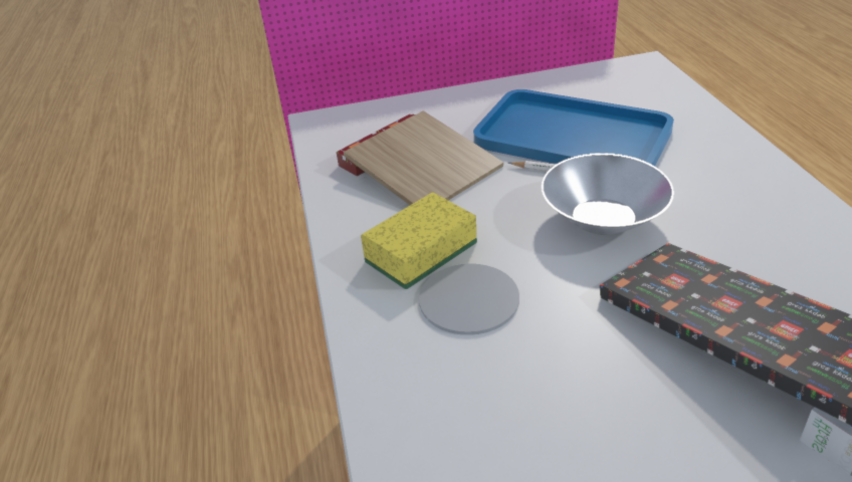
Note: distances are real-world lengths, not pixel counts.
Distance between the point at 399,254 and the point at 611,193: 10in
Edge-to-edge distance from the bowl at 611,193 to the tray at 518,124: 1in
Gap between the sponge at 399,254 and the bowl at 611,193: 3in
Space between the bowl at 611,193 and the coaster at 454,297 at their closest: 3in
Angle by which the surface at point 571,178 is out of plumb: 43°
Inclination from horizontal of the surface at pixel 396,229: 0°
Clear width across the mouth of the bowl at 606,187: 5in
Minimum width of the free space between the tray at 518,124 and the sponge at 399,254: 6in
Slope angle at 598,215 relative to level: 0°
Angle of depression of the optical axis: 38°
